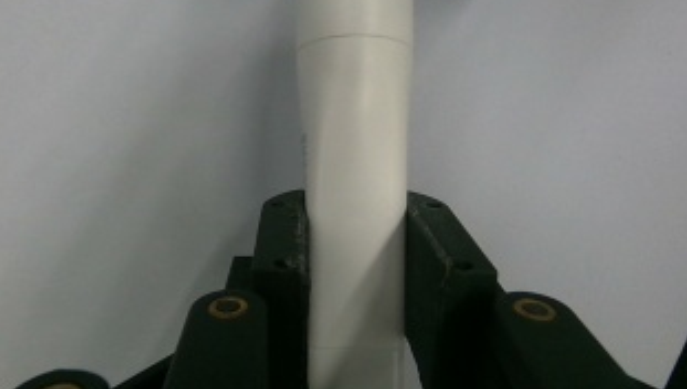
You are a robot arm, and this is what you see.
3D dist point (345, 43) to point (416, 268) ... 4.5 centimeters
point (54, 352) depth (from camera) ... 12.6 centimeters
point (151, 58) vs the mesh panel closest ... no mesh panel visible
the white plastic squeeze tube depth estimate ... 9.3 centimeters
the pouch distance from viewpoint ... not found
